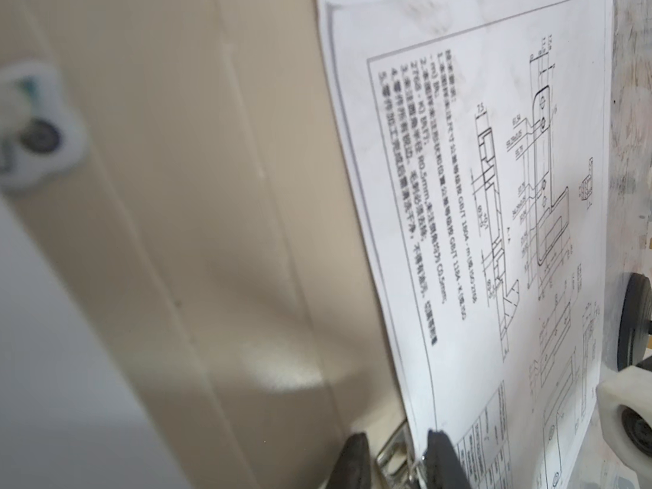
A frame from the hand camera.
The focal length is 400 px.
Operator: Check whether the distance from the camera to the drawing sheet at 485,197 is below 8 centimetres. Answer yes or no.
Robot: No.
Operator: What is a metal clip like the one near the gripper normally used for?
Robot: Holding papers together or in place
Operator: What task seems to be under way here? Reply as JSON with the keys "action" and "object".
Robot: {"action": "grasp", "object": "metal clip"}
Operator: Estimate the true distance between the spot at 209,168 and point 406,332. No need to be exact. Write numbers in words.
Robot: Seven centimetres.
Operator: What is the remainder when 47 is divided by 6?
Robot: 5
Operator: Is it the spot at 209,168 or point 514,359 that's farther from the camera?
Robot: Point 514,359.
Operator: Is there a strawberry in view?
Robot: No, there is no strawberry in view.
Operator: Estimate depth: point 406,332. No need to be exact. Write numbers in words.
Robot: Eleven centimetres.
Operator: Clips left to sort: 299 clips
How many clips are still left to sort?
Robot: There are 299 clips left to sort.
